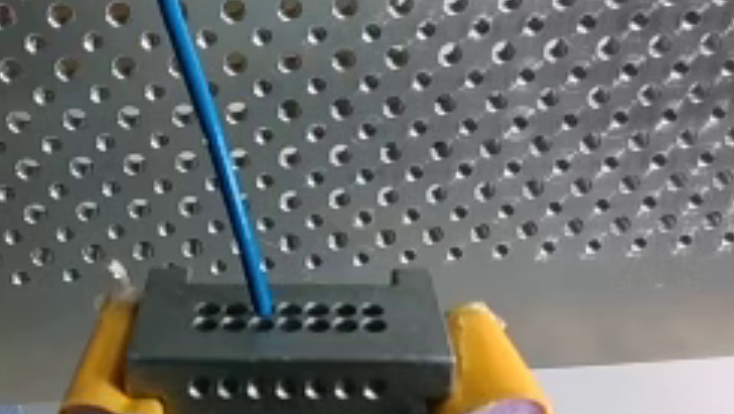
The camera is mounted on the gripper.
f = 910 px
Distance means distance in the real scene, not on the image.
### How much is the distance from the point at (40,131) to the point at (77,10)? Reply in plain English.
The straight-line distance between the point at (40,131) and the point at (77,10) is 5.0 centimetres.

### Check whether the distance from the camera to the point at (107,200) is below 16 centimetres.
No

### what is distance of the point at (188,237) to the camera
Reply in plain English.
The point at (188,237) appears at a camera distance of 36.4 centimetres.

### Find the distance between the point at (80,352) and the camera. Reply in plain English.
The camera sees the point at (80,352) at a depth of 38.5 centimetres.

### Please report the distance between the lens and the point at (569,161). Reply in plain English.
The camera is separated from the point at (569,161) by 37.7 centimetres.

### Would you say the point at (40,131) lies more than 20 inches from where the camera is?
No

